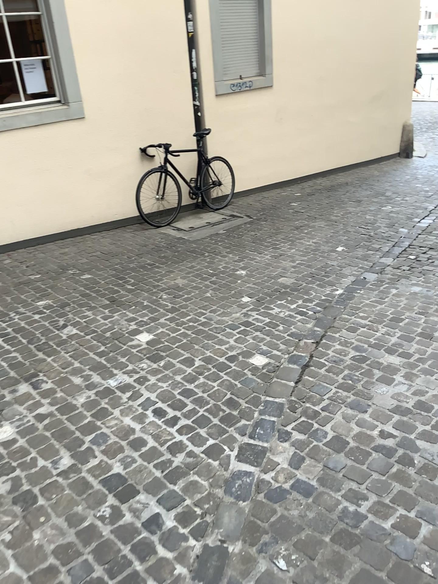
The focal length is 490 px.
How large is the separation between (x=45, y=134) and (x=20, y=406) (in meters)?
3.28

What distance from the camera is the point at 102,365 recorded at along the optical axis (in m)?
2.88

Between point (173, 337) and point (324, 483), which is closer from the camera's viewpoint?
point (324, 483)

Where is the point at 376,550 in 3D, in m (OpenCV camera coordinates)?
(0.54, 0.91, 1.67)

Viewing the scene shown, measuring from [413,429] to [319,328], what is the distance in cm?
111

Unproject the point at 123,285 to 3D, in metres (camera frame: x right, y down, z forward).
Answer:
(-0.78, 0.00, 4.02)

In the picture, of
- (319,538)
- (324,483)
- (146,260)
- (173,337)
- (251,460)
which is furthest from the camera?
(146,260)

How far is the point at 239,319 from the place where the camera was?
3395 millimetres

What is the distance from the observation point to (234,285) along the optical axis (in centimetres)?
399

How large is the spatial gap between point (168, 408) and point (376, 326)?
156 cm

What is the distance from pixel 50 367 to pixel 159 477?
1152 millimetres

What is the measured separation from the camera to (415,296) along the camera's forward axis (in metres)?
3.67

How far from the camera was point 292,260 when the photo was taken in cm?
453

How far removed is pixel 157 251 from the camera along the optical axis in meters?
4.84

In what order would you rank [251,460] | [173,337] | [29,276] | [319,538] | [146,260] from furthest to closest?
[146,260] → [29,276] → [173,337] → [251,460] → [319,538]

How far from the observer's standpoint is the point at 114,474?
81.4 inches

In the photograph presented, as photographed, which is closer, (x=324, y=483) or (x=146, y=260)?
(x=324, y=483)

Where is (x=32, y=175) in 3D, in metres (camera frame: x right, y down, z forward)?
(-1.88, -1.11, 4.91)

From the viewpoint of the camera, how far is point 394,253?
4.60 metres

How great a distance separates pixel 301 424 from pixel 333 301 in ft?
4.97

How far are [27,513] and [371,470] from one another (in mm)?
1391

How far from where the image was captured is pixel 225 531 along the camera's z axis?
70.4 inches

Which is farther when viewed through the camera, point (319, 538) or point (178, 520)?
point (178, 520)
